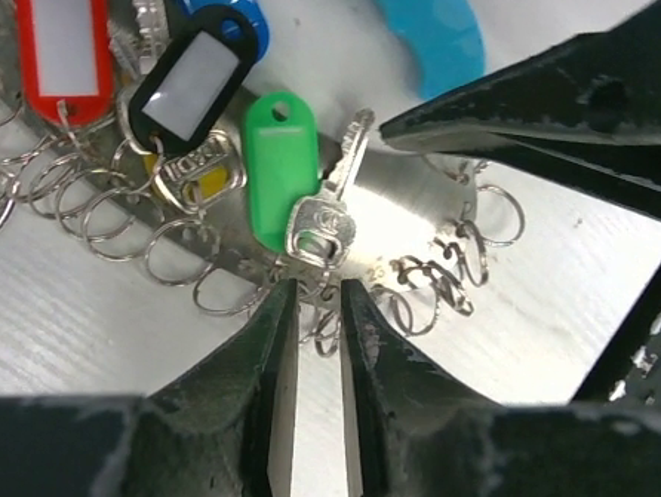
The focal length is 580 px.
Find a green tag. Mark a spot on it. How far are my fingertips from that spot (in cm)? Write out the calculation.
Where the fingertips would meet: pixel (317, 290), depth ≈ 14.9 cm
Green tag: pixel (282, 158), depth ≈ 17.3 cm
Ahead = object depth − fingertip depth = 17.3 − 14.9 = 2.4 cm
Right of the fingertips ≈ -1.1 cm
Down from the fingertips ≈ -3.6 cm
Distance = √(ahead² + right² + down²) = √(2.4² + (-1.1)² + (-3.6)²) = 4.5 cm
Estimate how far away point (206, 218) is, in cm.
17.0
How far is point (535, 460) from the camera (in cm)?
3.1
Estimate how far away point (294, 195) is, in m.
0.17
